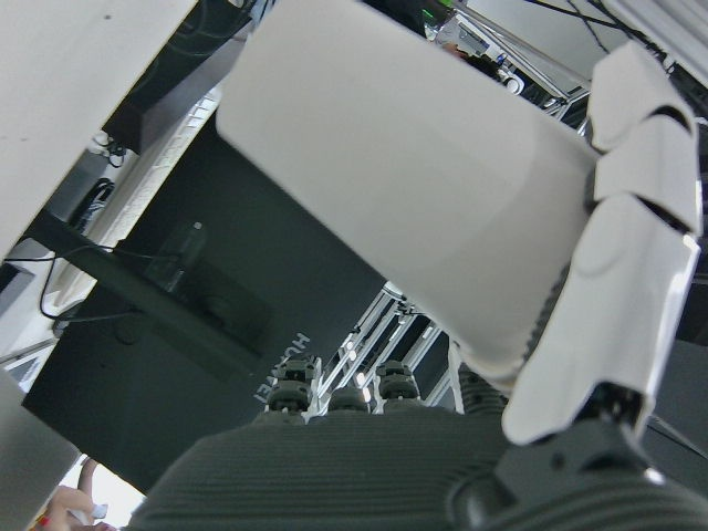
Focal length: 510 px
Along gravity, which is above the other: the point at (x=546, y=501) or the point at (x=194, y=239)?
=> the point at (x=546, y=501)
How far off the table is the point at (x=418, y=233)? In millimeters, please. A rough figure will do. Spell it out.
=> two hundred thirty-one millimetres
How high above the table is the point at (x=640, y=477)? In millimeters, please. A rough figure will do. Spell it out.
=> two hundred sixty-four millimetres
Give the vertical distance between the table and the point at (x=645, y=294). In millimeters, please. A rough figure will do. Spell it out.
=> two hundred fifty-seven millimetres
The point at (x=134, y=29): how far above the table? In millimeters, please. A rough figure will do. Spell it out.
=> zero millimetres
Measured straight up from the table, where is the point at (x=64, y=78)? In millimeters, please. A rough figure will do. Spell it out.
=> zero millimetres
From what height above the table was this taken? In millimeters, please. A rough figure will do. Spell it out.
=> two hundred ten millimetres
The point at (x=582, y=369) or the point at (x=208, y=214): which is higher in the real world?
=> the point at (x=582, y=369)
